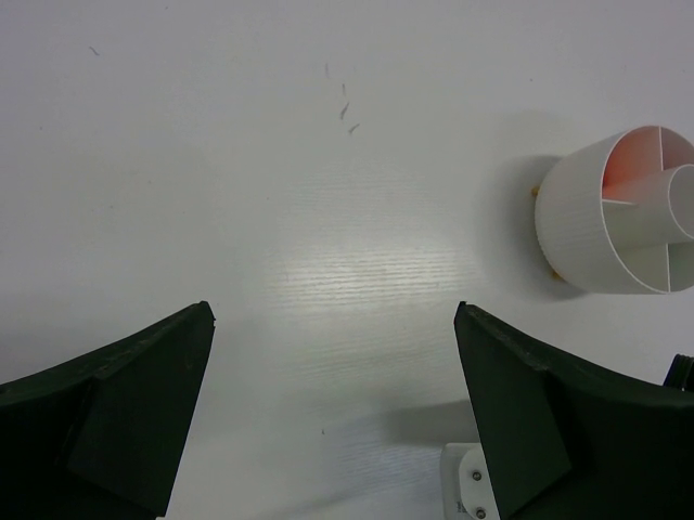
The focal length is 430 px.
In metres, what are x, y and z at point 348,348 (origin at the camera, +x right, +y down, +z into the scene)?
(-0.002, 0.074, 0.357)

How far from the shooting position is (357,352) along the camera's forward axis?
35.9cm

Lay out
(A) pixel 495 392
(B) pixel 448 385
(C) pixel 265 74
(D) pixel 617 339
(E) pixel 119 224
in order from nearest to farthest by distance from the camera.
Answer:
(A) pixel 495 392 → (E) pixel 119 224 → (C) pixel 265 74 → (B) pixel 448 385 → (D) pixel 617 339

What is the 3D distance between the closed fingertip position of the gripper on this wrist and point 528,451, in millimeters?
77

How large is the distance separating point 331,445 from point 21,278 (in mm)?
258

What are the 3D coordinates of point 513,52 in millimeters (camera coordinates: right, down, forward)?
(171, -218, 443)

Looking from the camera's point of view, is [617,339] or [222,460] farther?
[617,339]

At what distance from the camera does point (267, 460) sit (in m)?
0.328

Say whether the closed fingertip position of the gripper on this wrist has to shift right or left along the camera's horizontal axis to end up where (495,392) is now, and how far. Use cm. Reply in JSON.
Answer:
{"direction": "right", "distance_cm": 4.4}

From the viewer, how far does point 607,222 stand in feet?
1.224

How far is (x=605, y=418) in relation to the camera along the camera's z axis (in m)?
0.063

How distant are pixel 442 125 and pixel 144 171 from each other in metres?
0.267

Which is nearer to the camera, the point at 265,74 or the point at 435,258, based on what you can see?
the point at 265,74

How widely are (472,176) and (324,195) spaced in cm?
15.1

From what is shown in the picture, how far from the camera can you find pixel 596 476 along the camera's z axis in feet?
0.218

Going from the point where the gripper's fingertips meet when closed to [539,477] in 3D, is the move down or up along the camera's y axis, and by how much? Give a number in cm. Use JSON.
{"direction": "down", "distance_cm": 2.6}

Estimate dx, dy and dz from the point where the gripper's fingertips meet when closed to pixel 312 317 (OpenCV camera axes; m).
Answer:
(-0.025, 0.029, 0.200)

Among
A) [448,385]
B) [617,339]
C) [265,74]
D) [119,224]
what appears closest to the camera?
[119,224]

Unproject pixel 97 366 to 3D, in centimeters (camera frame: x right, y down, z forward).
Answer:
(-5.4, 2.3, 8.9)

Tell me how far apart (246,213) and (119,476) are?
266 mm

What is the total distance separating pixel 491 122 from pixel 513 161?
0.148 ft

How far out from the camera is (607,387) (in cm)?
7.4

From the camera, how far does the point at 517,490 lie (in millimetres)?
97

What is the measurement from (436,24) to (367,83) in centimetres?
10.4

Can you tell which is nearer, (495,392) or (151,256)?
(495,392)

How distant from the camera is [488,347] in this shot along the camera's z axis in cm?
11.6

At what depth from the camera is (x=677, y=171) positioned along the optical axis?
336 mm
